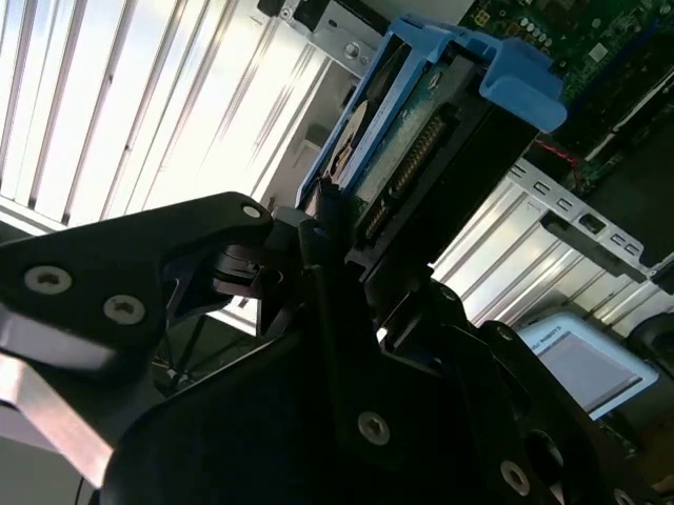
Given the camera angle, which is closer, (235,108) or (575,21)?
(575,21)

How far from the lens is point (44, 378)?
6.3cm

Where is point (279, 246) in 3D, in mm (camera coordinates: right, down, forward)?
(-15, -1, 115)

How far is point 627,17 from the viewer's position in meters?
0.358

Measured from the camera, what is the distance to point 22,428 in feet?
0.237

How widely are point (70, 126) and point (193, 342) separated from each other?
1.207 metres

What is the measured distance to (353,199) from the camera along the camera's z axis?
0.147 m

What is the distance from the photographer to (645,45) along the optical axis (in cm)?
35.0

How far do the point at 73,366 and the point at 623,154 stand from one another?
502 millimetres

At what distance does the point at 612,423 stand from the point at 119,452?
7.481 ft

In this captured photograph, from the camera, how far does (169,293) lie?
91 mm

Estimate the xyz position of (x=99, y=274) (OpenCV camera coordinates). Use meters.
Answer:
(-0.041, 0.004, 0.073)

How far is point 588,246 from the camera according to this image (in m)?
0.333

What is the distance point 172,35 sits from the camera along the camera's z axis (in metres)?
0.394

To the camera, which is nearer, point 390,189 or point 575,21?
point 390,189

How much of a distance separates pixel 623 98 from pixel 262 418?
40.4 centimetres

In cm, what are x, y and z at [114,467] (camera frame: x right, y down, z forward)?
(-2.8, 2.8, 5.3)

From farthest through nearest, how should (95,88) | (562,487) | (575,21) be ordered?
1. (95,88)
2. (575,21)
3. (562,487)

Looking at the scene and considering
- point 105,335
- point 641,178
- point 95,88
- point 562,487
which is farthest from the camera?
point 95,88

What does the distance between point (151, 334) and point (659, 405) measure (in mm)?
2398

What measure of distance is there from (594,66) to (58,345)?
0.461 meters

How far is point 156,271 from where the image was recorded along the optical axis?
7.9 cm

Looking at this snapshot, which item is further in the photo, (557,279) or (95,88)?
(557,279)
